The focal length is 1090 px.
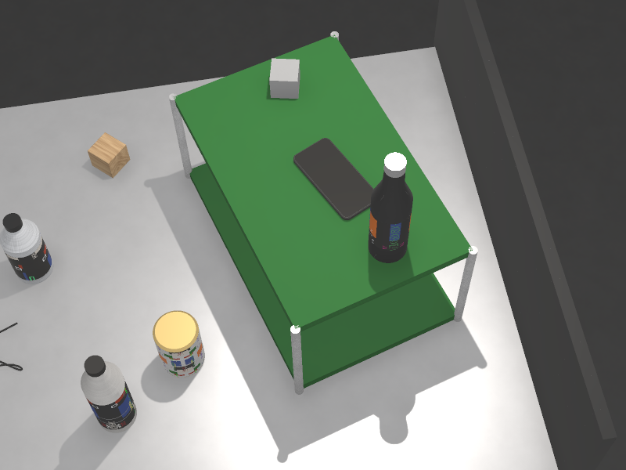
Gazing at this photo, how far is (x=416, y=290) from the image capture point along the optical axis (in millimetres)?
1885

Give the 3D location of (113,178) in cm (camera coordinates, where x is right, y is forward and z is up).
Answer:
(-37.0, 202.8, 10.4)

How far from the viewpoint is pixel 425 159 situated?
204.1 cm

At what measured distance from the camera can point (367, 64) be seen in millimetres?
2155

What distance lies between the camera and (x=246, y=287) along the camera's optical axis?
75.12 inches

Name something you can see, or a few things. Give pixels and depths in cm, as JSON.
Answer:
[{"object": "phone", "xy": [335, 178], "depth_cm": 172.9}, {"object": "bottle", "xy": [390, 212], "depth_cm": 153.7}]

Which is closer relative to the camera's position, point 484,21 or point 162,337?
point 162,337

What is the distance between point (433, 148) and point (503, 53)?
1223mm

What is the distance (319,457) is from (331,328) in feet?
0.72

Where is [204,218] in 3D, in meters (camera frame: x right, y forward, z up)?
(-0.197, 1.982, 0.029)

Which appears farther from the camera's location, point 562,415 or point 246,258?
point 246,258

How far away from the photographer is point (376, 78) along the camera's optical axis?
2137 millimetres

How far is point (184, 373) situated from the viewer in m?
1.81

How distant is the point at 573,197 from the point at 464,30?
1.13 meters

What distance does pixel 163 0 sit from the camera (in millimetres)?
3293

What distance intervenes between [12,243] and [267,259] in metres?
0.46

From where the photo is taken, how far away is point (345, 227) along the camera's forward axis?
66.64 inches

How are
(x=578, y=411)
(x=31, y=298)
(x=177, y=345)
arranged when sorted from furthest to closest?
(x=31, y=298), (x=177, y=345), (x=578, y=411)
